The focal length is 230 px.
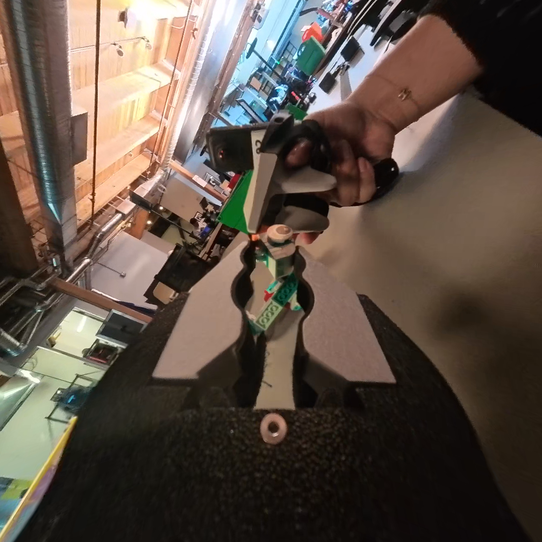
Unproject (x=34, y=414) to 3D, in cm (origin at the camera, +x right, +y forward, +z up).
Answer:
(-460.3, 441.7, -278.8)

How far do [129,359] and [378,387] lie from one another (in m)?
0.072

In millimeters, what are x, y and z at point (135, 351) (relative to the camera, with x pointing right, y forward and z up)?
(-42, 71, -25)

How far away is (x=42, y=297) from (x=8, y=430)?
97.43 inches

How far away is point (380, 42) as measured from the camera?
0.838 m

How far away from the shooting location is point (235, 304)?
0.089 metres

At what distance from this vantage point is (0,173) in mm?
2434

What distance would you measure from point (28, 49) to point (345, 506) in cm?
318.3

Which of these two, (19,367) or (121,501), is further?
(19,367)

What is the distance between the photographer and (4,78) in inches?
97.11

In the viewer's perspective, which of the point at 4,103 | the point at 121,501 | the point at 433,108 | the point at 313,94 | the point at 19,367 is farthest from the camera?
the point at 19,367

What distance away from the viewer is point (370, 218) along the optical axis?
21.9 centimetres

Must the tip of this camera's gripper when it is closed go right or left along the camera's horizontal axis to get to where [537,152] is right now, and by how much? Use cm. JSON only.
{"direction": "right", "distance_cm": 14.4}

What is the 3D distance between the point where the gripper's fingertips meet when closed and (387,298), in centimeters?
8.7

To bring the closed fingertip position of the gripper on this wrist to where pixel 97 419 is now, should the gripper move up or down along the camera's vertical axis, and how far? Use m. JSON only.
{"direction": "down", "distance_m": 0.051}

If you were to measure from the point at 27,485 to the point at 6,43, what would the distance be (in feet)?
20.982

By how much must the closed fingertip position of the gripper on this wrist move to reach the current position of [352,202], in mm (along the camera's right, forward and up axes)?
(75, 60, 49)

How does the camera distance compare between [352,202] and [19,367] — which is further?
[19,367]

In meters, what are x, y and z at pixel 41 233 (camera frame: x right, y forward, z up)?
(-4.032, 4.002, 0.663)

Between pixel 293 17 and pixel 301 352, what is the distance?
6.828 m

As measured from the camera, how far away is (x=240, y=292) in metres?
0.101

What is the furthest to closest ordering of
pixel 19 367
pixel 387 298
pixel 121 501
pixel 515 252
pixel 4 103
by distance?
pixel 19 367
pixel 4 103
pixel 387 298
pixel 515 252
pixel 121 501

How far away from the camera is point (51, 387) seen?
15.411ft

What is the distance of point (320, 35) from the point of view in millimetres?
3531

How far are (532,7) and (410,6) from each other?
0.995 meters

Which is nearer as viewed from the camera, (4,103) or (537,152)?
(537,152)

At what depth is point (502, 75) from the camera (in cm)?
16.4
